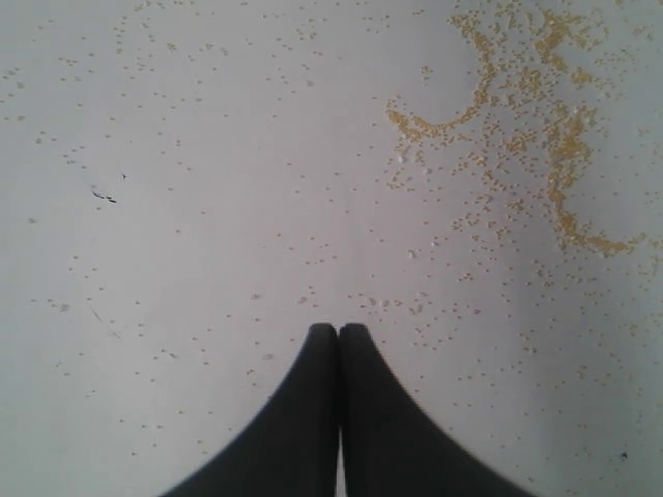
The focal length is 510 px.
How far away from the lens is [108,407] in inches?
12.01

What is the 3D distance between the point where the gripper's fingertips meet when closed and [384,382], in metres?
0.03

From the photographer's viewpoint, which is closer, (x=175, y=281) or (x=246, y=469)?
(x=246, y=469)

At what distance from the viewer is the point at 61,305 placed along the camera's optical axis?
11.89 inches

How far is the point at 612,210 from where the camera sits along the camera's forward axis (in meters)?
0.33

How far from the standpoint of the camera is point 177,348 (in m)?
0.31

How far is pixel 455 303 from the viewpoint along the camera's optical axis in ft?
1.06

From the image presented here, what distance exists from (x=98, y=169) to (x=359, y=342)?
0.25m

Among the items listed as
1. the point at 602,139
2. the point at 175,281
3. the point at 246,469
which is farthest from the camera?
the point at 602,139

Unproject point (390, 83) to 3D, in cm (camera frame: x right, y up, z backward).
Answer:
(3.7, 8.9, -32.0)

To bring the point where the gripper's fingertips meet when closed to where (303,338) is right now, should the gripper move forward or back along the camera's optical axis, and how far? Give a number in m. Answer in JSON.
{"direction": "forward", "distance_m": 0.195}

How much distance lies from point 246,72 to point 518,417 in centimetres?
27.5

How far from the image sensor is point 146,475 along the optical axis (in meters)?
0.31

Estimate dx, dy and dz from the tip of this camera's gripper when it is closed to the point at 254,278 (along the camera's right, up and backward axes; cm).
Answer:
(-4.8, 0.0, -19.2)

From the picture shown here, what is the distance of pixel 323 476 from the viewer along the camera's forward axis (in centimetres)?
6.4

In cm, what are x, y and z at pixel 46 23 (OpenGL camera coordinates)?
(-16.7, 11.9, -30.2)

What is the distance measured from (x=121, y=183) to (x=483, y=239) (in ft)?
0.73

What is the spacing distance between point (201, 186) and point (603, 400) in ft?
0.94

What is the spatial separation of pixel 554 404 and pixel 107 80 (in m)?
0.34

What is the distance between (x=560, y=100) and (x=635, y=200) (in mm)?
80

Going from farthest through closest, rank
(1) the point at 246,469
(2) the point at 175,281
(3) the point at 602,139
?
1. (3) the point at 602,139
2. (2) the point at 175,281
3. (1) the point at 246,469

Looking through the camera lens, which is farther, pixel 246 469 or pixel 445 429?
pixel 445 429

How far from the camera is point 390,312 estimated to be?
0.32 metres

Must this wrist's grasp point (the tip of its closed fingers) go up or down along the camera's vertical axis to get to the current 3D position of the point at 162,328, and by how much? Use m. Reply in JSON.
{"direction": "down", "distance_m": 0.030}

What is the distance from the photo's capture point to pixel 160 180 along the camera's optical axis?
0.31m

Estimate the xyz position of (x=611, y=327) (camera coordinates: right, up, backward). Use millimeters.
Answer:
(181, -66, -331)

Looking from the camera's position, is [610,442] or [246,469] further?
[610,442]
